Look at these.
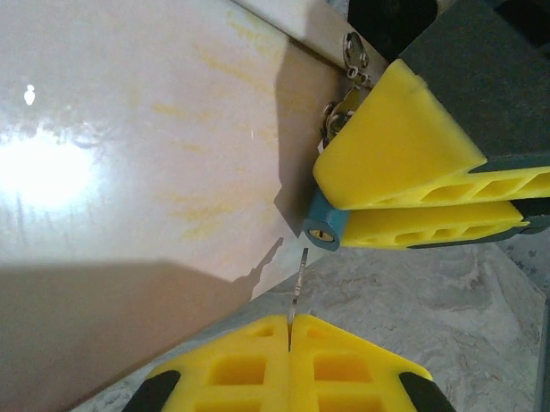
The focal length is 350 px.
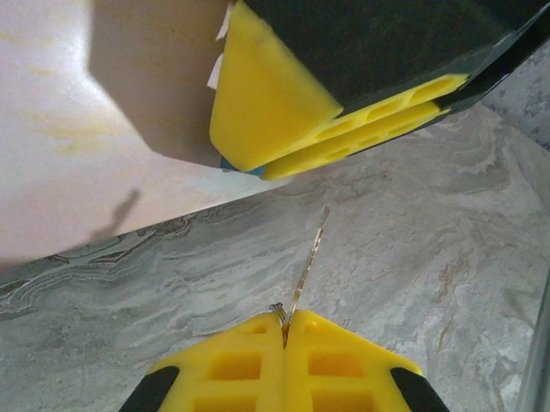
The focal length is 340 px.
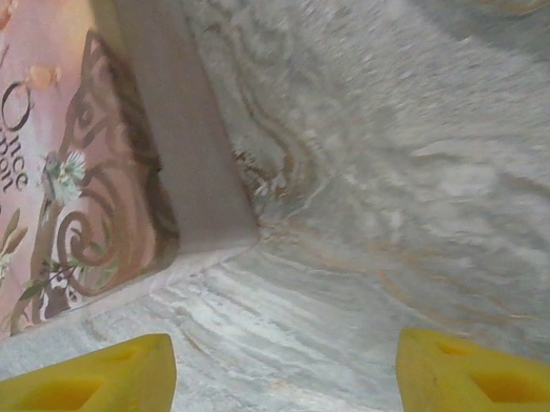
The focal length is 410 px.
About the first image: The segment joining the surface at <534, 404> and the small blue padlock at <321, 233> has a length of 390 millimeters.
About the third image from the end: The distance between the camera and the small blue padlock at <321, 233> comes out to 106 millimeters.
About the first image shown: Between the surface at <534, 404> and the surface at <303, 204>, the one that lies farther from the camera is the surface at <534, 404>.
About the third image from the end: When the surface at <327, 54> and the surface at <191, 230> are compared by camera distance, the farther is the surface at <327, 54>.
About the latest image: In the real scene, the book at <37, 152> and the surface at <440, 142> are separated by 196 millimeters, point to point.
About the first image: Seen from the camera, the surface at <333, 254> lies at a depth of 334 millimeters.
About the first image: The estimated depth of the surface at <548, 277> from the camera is 597 millimeters.
